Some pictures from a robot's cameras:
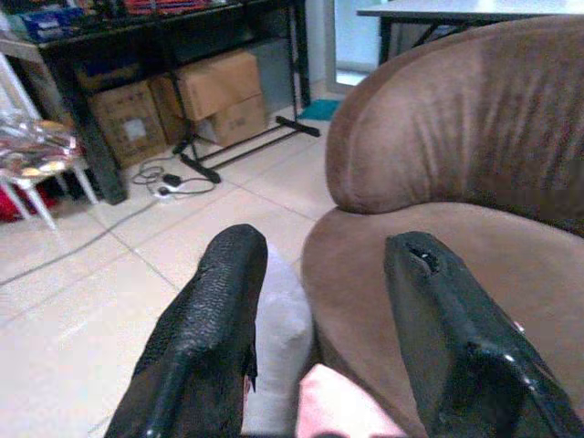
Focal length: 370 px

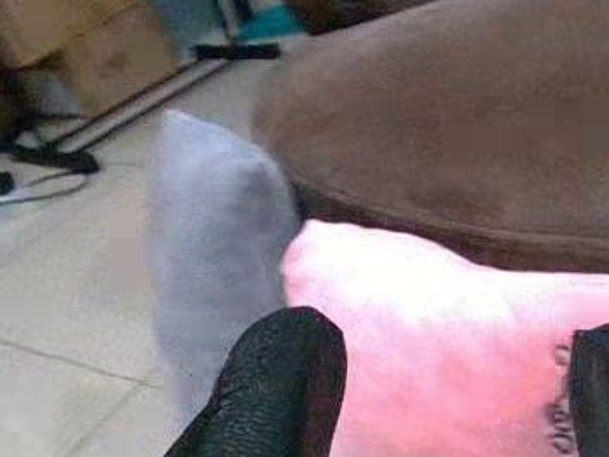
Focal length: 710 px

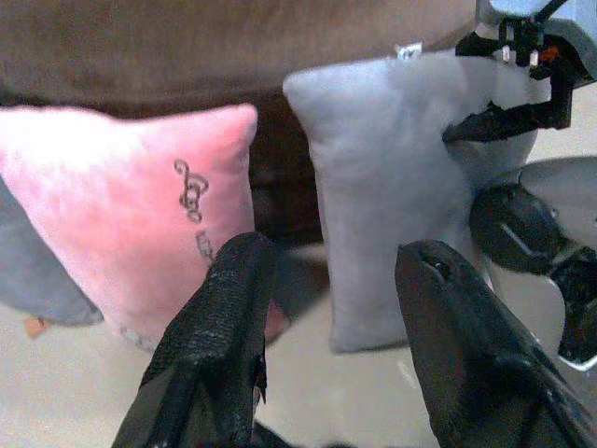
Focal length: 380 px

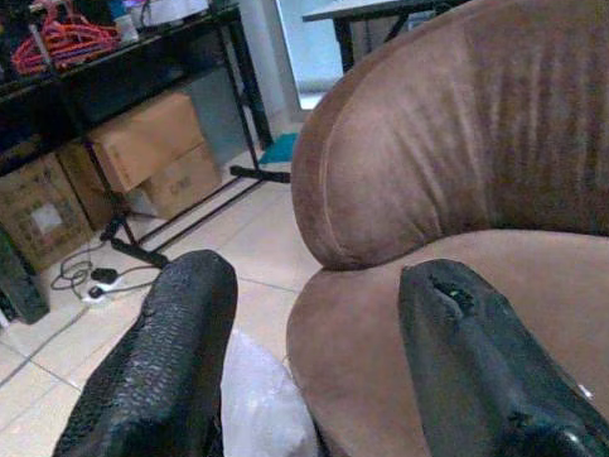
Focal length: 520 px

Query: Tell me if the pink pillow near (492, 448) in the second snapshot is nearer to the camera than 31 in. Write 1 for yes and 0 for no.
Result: 1
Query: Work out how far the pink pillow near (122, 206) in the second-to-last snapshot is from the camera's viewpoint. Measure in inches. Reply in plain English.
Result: That's 13.6 in.
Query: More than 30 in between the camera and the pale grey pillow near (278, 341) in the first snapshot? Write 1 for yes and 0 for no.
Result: 0
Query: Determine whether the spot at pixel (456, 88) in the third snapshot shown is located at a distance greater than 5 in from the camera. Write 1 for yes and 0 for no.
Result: 1
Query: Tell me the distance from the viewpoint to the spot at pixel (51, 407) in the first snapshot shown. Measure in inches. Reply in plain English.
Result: It's roughly 36.8 in from the lens.
